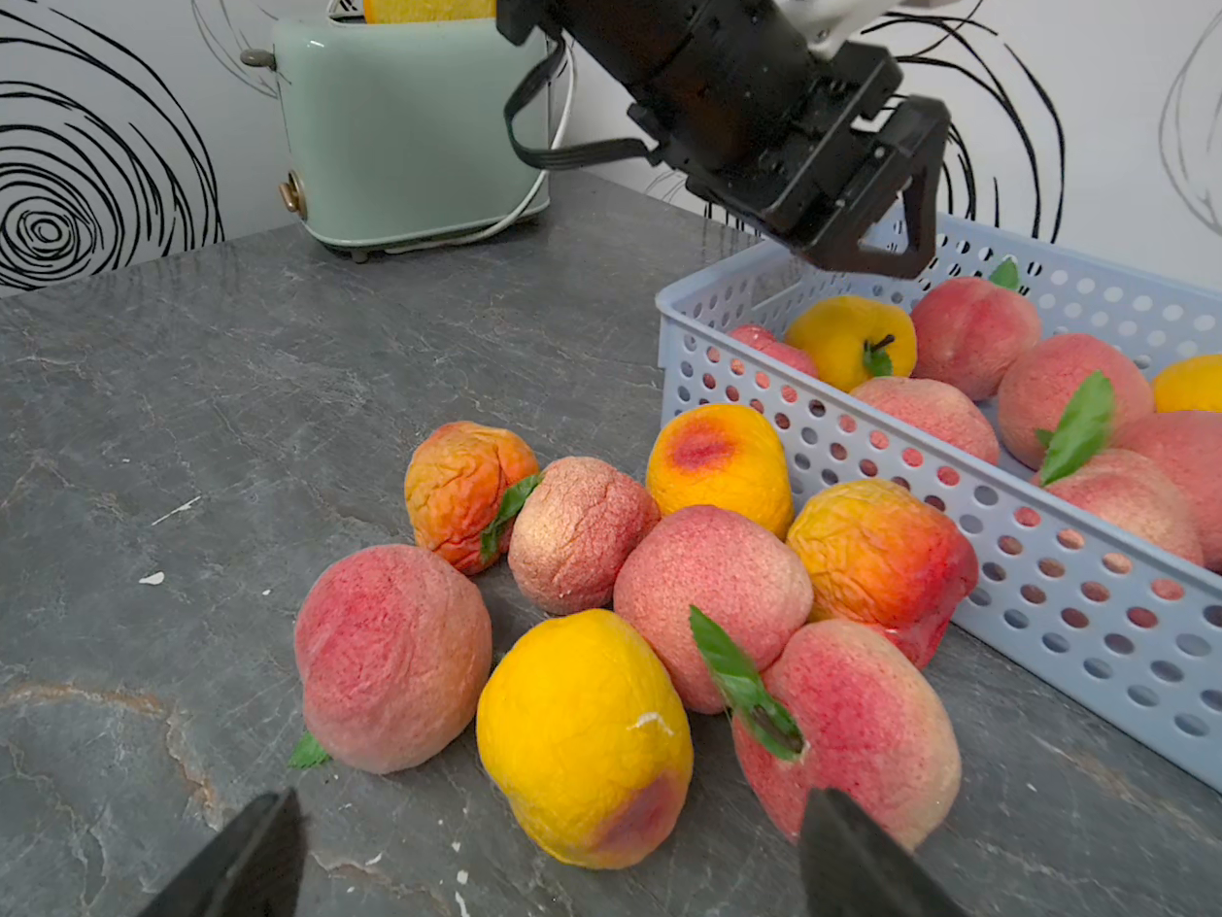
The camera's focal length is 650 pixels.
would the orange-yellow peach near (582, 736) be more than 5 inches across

no

